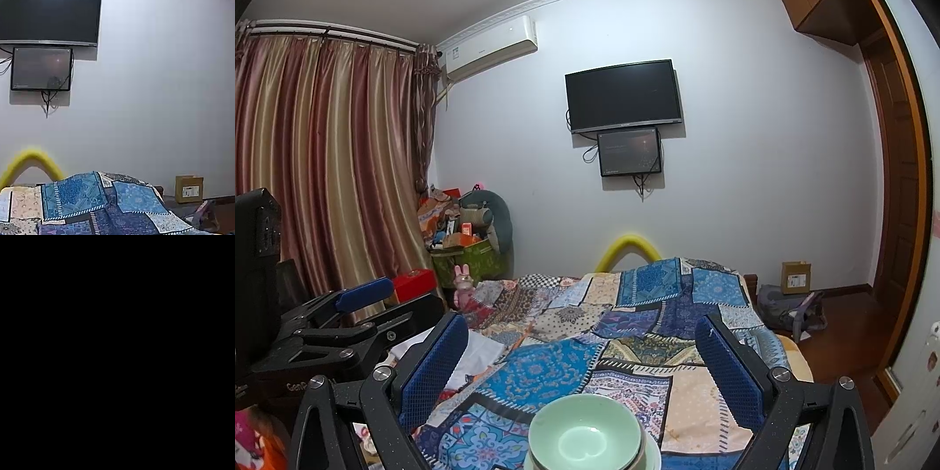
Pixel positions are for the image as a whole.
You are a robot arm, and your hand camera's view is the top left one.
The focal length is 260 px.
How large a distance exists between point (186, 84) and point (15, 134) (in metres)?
1.317

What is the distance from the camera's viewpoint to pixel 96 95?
1782 millimetres

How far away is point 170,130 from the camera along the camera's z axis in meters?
1.972

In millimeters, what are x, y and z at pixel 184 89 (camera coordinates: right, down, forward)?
(518, -226, 1971)

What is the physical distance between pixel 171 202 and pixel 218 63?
120.2cm

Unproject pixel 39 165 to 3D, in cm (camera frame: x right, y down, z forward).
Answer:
(-53.8, 32.3, 170.7)

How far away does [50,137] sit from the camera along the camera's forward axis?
172.2 centimetres

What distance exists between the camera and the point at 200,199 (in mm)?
1734

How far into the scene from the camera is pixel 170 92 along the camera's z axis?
193.9 cm

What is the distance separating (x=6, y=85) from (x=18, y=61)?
0.191 m

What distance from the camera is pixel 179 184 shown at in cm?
173.9

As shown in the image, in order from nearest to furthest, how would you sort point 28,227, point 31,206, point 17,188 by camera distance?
point 28,227 → point 31,206 → point 17,188

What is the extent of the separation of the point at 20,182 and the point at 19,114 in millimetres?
474

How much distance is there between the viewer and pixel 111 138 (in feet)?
6.056

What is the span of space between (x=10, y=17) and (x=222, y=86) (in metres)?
1.720

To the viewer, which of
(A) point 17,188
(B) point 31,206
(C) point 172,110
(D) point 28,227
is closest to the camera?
(D) point 28,227

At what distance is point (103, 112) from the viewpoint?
1810 millimetres

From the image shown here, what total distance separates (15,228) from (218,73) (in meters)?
1.911

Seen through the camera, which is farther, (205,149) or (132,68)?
(205,149)

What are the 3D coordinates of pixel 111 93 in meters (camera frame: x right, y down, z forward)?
(-0.041, -0.169, 1.810)

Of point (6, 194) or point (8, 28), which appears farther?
point (8, 28)

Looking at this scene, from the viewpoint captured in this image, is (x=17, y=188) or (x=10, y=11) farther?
(x=10, y=11)

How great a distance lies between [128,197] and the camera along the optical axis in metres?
0.974
